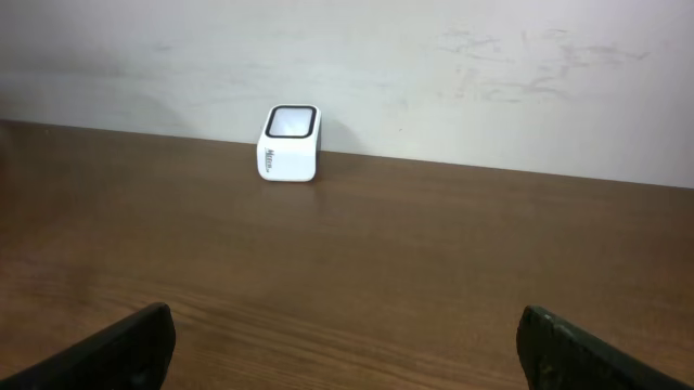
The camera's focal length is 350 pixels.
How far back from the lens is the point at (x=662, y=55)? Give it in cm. 47.1
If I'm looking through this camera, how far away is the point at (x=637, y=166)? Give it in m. 0.541
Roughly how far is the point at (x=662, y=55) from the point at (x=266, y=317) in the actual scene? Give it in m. 0.602
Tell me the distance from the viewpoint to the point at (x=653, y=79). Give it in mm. 485
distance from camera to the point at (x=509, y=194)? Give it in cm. 51.9
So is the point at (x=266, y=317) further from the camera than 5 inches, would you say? Yes
